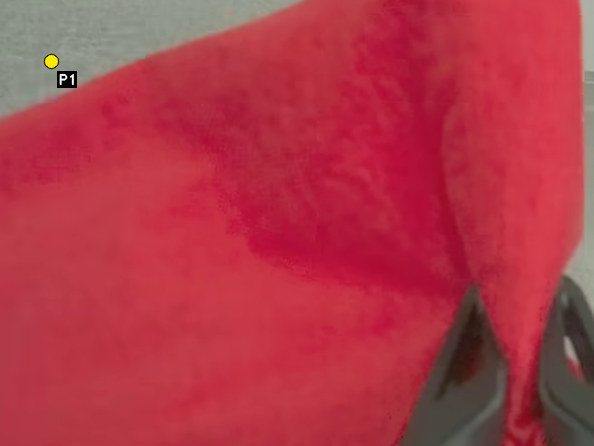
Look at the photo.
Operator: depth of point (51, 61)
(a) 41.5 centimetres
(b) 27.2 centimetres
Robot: b
